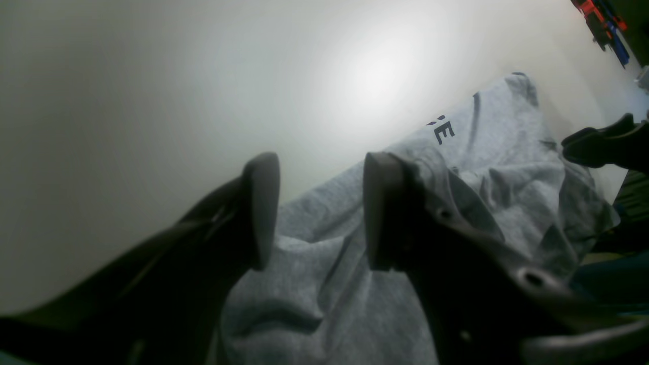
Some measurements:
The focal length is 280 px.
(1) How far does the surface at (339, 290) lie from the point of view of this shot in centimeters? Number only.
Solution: 20.1
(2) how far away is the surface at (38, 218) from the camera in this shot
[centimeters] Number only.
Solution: 15.8
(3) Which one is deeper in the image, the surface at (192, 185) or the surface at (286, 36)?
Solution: surface at (286, 36)
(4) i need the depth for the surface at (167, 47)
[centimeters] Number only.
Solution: 21.9
